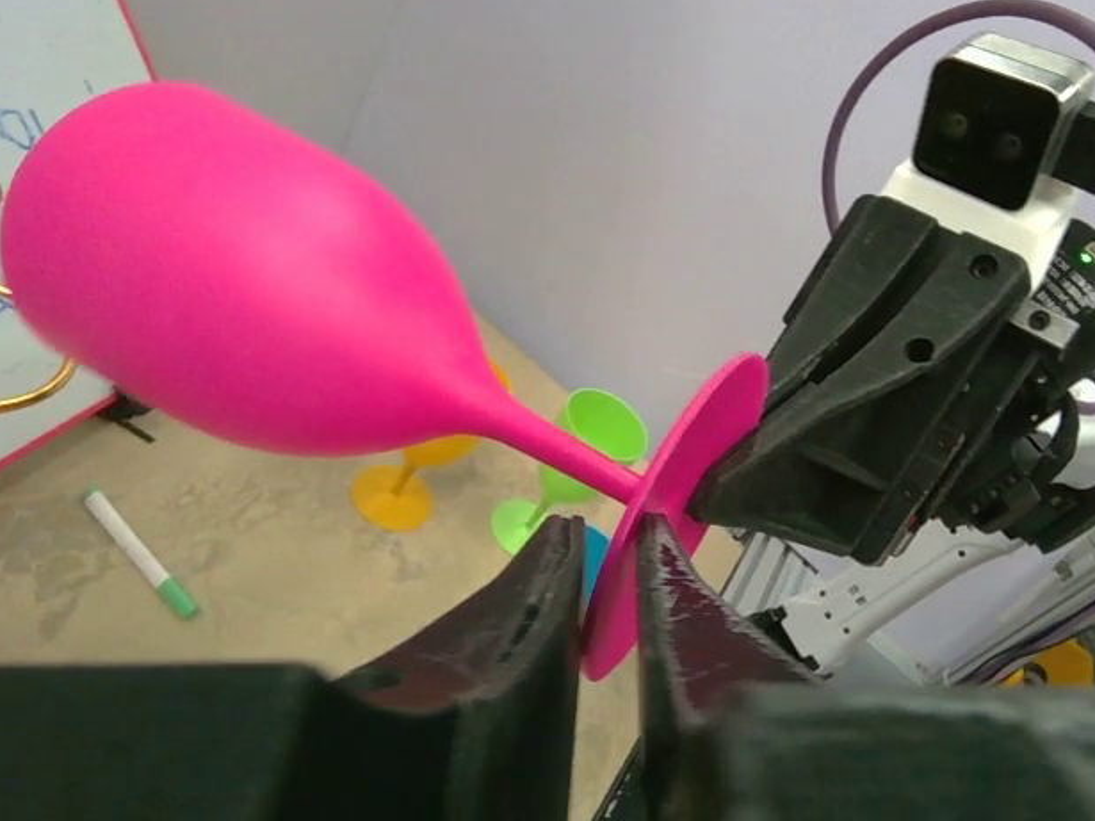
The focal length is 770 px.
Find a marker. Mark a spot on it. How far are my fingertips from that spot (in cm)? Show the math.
Where the fingertips would meet: pixel (610, 530), depth ≈ 14.8 cm
Marker: pixel (134, 556), depth ≈ 54.0 cm
Forward = object depth - fingertip depth = 54.0 - 14.8 = 39.2 cm
Right of the fingertips ≈ -36.0 cm
Down from the fingertips ≈ 8.6 cm
Straight-line distance = √(forward² + right² + down²) = √(39.2² + (-36.0)² + 8.6²) = 53.9 cm
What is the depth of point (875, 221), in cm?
23.3
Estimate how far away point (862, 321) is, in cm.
22.0
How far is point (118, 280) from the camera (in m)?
0.16
